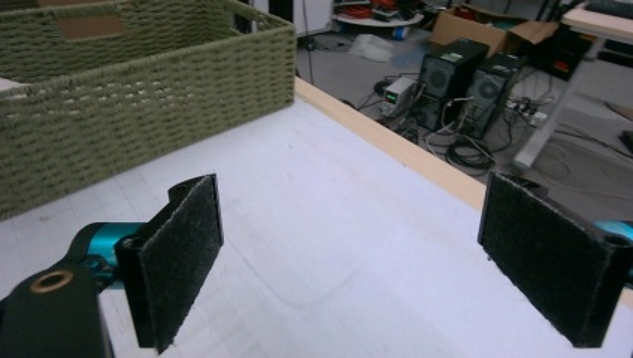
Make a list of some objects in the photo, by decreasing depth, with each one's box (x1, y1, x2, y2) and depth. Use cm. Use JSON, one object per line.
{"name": "cardboard box", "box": [430, 4, 558, 57], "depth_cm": 207.5}
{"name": "black cable", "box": [373, 79, 393, 97], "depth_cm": 202.8}
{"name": "white power supply box", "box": [381, 78, 417, 116], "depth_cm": 165.3}
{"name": "black computer tower", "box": [409, 94, 458, 131], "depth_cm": 162.8}
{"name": "black cable", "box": [446, 139, 494, 170], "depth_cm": 149.4}
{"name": "black computer tower", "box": [418, 39, 488, 98], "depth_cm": 147.8}
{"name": "black computer tower", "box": [460, 54, 524, 139], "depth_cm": 145.7}
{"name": "white desk", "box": [514, 6, 633, 170], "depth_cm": 97.7}
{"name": "green woven basket", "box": [0, 0, 296, 218], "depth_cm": 35.9}
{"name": "white desk", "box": [0, 81, 633, 358], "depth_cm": 32.0}

